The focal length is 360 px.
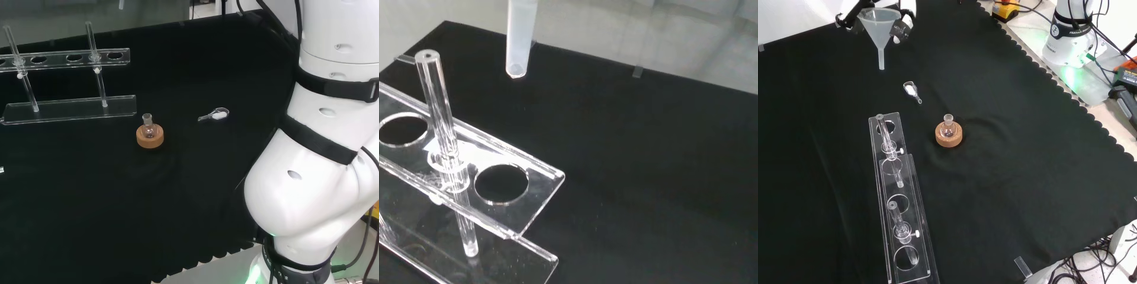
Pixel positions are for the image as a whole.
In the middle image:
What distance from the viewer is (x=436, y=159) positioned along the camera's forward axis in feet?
1.072

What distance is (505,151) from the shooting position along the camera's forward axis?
343 mm

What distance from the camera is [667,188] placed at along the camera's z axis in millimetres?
559

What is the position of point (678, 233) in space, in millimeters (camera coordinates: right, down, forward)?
(151, 127, 506)

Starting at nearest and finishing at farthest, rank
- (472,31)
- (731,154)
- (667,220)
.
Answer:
1. (667,220)
2. (731,154)
3. (472,31)

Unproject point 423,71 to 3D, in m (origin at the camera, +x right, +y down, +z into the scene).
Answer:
(-0.106, -0.051, 0.262)

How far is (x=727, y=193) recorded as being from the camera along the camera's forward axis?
0.562 metres

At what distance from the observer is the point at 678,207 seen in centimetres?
53.6

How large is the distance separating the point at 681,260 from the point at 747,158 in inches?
9.63

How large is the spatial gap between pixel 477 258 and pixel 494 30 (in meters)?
0.557

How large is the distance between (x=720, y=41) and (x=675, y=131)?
216mm

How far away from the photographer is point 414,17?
0.864 metres

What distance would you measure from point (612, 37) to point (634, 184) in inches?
14.23

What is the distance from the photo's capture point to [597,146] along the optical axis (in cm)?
61.0

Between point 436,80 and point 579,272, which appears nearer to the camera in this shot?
point 436,80

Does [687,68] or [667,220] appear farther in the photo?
[687,68]

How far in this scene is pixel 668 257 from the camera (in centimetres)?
47.9
